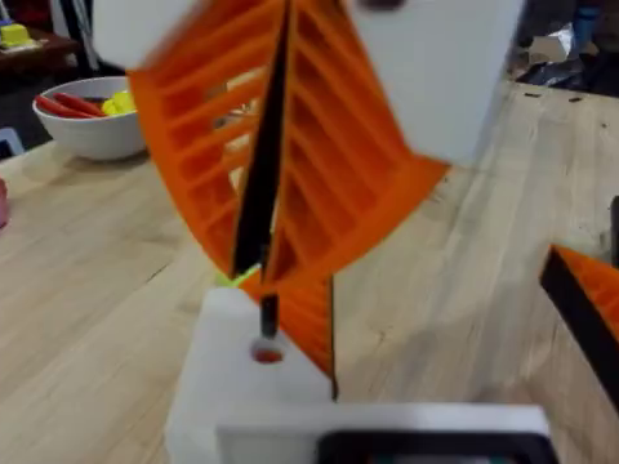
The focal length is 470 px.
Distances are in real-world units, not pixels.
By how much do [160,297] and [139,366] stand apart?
73mm

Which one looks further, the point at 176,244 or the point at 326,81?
the point at 176,244

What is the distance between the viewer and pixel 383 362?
0.350 meters

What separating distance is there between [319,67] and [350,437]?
82mm

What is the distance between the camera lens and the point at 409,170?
0.108 m

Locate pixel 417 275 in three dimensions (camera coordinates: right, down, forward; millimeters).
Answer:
(100, 40, 431)

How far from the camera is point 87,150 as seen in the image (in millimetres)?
569

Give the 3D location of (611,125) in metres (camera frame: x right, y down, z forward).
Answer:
(0.471, -0.165, 0.714)

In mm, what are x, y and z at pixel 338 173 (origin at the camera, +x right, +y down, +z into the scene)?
(8, -15, 120)

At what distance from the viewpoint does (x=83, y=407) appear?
32.1cm

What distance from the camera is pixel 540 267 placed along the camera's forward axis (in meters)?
0.440

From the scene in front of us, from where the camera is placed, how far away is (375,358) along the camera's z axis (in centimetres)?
35.3

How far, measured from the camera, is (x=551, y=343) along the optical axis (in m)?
0.364

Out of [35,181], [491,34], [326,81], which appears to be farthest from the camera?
[35,181]

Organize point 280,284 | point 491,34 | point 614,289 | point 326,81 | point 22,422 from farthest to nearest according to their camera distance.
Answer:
point 22,422
point 614,289
point 280,284
point 326,81
point 491,34

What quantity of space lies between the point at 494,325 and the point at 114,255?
0.350 metres

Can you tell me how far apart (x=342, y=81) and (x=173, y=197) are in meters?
0.063

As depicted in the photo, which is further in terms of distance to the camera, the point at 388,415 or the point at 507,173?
the point at 507,173

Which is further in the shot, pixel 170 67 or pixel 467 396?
pixel 467 396

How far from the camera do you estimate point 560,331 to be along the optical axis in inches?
14.69

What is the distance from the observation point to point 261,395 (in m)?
0.117

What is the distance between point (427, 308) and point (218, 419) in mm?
321

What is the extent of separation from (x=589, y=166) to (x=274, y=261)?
613mm
